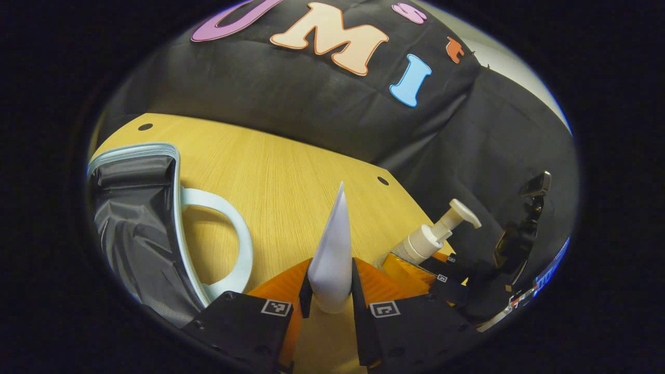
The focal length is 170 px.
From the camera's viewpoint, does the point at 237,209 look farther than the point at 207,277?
Yes

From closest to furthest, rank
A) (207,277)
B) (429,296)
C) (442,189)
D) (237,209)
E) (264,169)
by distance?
1. (429,296)
2. (207,277)
3. (237,209)
4. (264,169)
5. (442,189)

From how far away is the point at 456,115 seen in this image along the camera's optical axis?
612 millimetres

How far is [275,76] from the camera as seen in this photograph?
352mm

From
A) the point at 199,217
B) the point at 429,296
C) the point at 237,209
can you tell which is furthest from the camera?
the point at 237,209

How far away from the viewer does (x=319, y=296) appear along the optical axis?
100 mm

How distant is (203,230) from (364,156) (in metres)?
0.642

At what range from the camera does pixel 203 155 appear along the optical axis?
0.259 metres

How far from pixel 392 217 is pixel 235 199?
0.366m

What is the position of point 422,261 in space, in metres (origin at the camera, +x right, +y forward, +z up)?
(0.123, 0.184, -0.111)

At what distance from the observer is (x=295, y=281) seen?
98 millimetres

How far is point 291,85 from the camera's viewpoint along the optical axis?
0.391 meters

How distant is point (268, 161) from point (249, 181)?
98mm

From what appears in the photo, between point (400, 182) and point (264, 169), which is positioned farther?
point (400, 182)

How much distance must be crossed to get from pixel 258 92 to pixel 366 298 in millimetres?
552

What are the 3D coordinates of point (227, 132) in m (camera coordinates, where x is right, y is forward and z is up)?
(-0.296, 0.374, 0.183)

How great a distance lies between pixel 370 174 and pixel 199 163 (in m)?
0.533

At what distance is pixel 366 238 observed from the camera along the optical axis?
295 mm

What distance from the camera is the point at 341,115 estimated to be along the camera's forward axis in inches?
20.38

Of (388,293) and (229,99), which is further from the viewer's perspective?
(229,99)

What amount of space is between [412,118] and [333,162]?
423mm

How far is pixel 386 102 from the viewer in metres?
0.515

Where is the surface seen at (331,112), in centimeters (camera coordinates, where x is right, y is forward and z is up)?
(-0.2, 50.1, 29.2)
